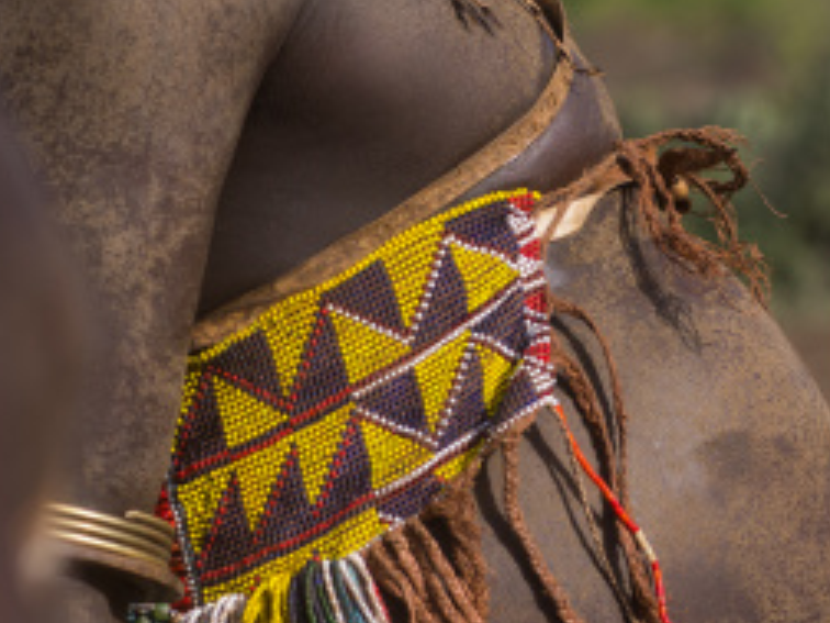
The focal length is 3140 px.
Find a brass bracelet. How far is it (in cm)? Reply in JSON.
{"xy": [116, 542], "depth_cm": 131.4}
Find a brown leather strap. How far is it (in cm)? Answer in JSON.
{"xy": [393, 219], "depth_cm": 143.4}
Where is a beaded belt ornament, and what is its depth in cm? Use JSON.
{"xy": [337, 489], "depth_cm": 142.2}
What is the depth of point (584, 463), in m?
1.450
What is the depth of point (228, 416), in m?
1.432
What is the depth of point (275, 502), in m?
1.425
